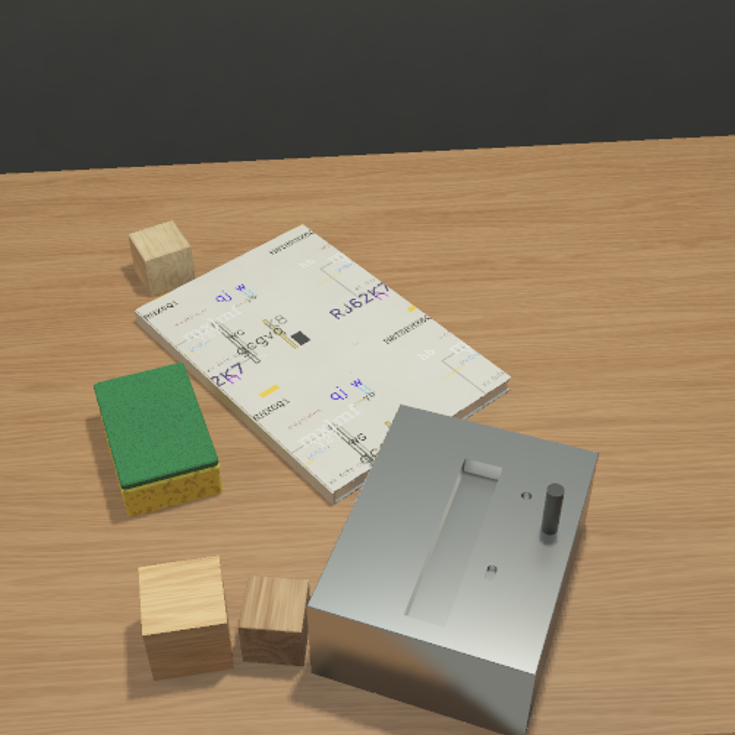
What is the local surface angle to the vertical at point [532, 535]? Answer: 90°
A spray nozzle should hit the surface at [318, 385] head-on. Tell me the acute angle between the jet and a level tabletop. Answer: 90°
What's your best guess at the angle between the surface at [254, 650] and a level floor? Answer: 90°
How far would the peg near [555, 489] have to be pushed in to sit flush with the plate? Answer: 3.4 cm
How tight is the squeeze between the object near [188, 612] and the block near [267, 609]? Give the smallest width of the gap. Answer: 0.6 cm
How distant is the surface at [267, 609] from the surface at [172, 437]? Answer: 15.6 cm
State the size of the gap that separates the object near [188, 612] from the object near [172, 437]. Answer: 7.8 cm
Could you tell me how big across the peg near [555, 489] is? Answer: 1.0 cm
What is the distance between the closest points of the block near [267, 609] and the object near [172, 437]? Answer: 9.6 cm
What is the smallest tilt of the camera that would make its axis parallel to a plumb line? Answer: 46°
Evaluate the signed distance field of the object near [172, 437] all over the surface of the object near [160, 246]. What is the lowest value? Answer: 11.7 cm
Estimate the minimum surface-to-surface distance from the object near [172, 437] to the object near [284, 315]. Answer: 1.5 cm
